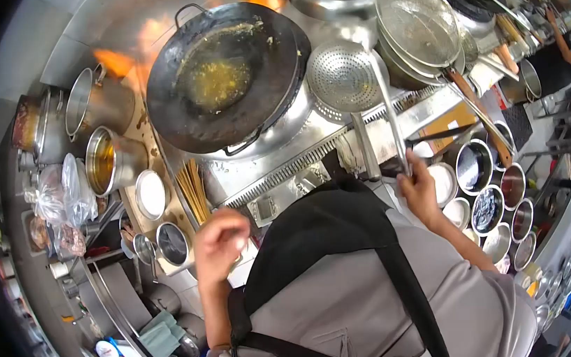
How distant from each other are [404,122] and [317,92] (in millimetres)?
275

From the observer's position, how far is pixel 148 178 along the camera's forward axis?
2.053ft

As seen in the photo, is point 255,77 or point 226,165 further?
point 226,165

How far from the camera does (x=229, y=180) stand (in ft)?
2.298

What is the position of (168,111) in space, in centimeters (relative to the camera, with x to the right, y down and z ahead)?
(-32.6, -18.0, 50.6)

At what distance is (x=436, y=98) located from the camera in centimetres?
53.0

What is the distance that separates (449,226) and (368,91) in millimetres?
448

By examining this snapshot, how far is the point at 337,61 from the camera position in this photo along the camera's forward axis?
1.878 feet

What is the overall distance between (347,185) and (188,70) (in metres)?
0.595

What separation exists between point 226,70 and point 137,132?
491 millimetres

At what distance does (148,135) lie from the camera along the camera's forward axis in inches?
27.17

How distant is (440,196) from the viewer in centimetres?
48.1

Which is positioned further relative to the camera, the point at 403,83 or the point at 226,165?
the point at 226,165

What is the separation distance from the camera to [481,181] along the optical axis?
461 millimetres

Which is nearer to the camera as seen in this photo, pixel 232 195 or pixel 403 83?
pixel 403 83

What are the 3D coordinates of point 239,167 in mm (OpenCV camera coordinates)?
(-152, -34, 693)

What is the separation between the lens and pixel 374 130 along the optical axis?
1.682 feet

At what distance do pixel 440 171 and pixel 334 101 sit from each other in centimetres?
37.2

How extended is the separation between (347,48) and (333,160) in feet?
1.166

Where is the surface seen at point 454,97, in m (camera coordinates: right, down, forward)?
(0.571, -0.274, 0.519)

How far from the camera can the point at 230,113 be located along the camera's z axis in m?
0.559
